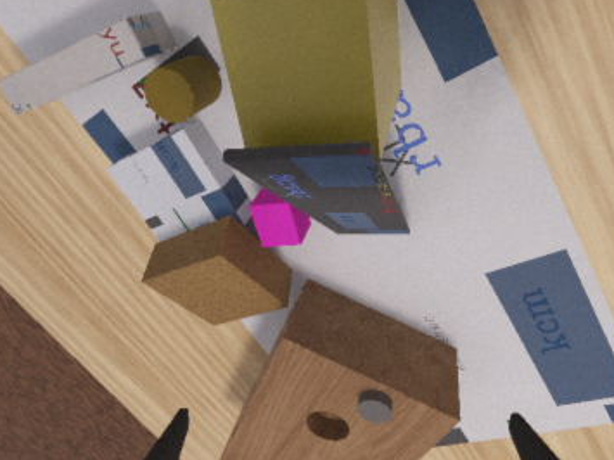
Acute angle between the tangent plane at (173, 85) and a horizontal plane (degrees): 1°
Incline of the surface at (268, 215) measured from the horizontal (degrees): 0°
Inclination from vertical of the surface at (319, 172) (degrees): 41°
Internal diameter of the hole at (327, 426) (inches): 1.3 inches
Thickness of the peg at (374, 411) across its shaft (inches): 0.9 inches
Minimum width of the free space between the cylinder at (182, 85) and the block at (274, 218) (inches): 2.6 inches
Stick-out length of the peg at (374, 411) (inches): 0.3 inches
